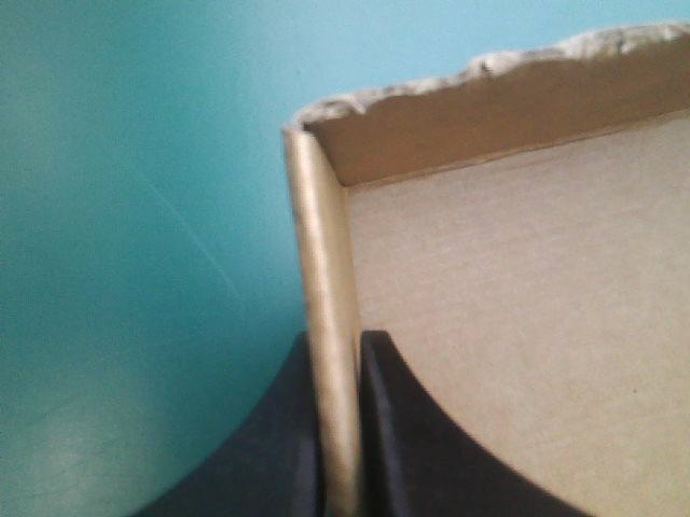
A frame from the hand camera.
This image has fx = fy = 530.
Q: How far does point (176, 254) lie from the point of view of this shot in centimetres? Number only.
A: 29.6
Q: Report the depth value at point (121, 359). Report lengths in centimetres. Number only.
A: 28.7
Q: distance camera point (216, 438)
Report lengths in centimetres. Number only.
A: 28.4
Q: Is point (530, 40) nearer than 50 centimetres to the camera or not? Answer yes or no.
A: Yes.
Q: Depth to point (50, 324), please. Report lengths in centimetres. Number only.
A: 28.8
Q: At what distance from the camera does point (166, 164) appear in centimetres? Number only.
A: 30.3
